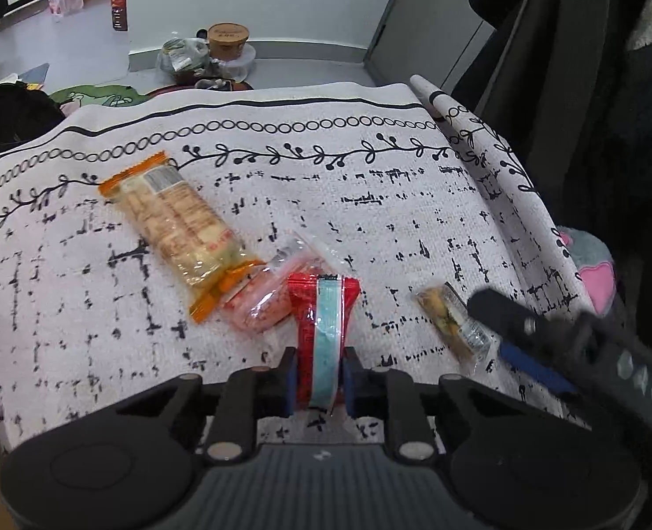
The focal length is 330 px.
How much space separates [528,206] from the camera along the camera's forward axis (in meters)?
0.198

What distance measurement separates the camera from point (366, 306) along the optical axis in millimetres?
172

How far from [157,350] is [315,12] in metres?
1.183

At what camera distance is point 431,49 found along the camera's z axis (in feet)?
2.640

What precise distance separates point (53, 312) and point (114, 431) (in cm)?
13.2

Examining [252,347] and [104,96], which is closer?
[252,347]

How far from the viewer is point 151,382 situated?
0.450 feet

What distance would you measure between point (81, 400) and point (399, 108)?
0.314m

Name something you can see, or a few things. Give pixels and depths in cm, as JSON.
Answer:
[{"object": "red snack packet", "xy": [324, 331], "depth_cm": 12.6}, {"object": "patterned cloth", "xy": [368, 229], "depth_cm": 20.0}, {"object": "pink packet", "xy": [259, 302], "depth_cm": 14.8}]

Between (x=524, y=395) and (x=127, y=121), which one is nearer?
(x=524, y=395)

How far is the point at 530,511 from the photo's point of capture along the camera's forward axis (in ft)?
0.116

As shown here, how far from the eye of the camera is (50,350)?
12.7cm

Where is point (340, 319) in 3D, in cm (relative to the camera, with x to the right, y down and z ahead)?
(0.5, 2.1, 12.6)

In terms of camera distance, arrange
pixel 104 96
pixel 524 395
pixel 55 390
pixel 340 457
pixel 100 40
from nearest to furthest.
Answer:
pixel 340 457
pixel 55 390
pixel 524 395
pixel 104 96
pixel 100 40

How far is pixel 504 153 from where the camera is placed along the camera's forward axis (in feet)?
0.703

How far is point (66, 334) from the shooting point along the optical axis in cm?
13.3

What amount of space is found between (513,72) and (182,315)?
1.099 ft

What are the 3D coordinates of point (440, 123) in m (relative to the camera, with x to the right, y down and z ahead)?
(0.101, -0.126, 0.260)
